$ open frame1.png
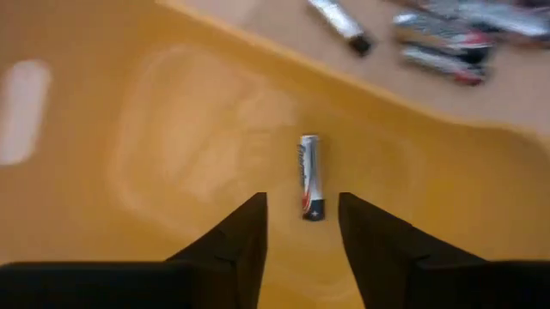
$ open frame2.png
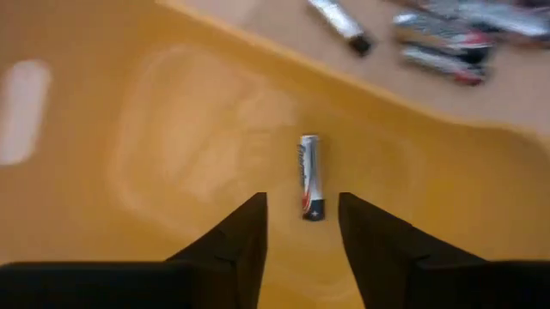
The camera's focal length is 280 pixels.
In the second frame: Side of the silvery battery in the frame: right.
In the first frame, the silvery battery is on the right.
